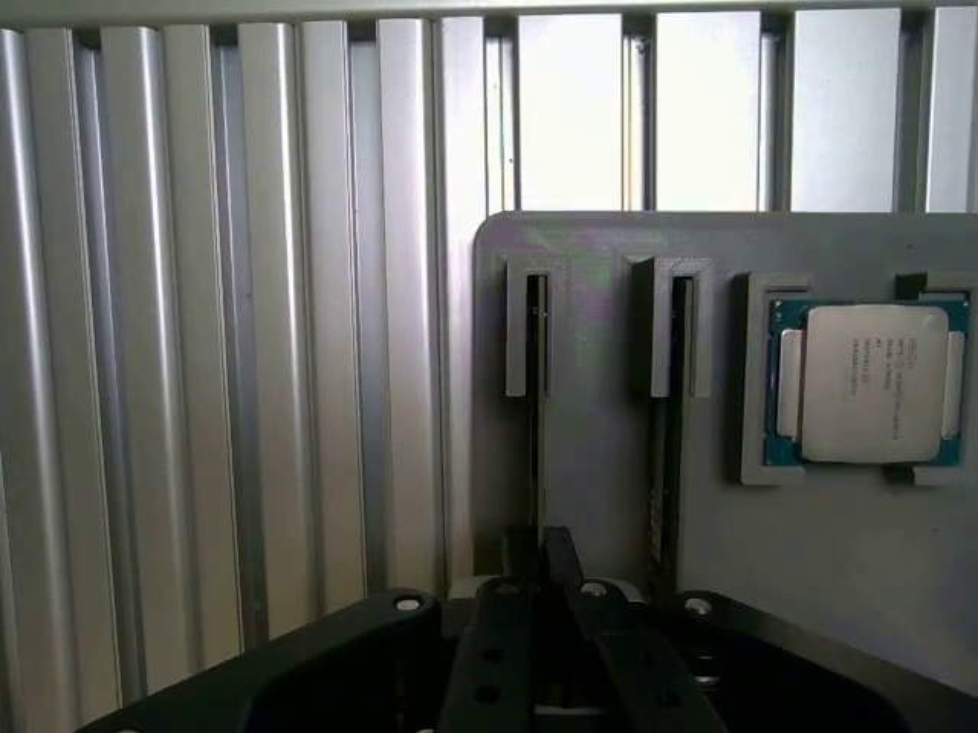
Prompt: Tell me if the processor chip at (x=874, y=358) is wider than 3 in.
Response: no

